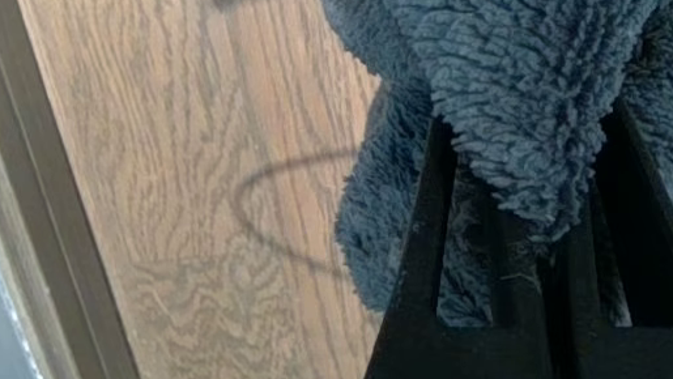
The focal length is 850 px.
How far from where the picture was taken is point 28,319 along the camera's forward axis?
52.8 cm

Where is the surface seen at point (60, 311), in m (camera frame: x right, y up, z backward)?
(-0.161, -0.071, -0.544)

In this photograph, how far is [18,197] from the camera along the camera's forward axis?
0.505 meters

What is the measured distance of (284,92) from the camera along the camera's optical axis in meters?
0.513

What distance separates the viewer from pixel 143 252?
58.3 centimetres

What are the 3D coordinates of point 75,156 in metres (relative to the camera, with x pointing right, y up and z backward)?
(-0.158, 0.022, -0.552)

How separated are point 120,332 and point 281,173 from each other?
0.170 meters

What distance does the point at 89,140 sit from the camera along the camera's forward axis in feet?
1.788

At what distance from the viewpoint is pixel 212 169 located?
0.546m

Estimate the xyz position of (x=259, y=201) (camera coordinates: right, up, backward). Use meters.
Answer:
(-0.047, -0.007, -0.553)

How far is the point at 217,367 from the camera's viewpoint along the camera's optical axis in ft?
2.046

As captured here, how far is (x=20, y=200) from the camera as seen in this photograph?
505 millimetres

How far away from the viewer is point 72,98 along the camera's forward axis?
53.2 cm
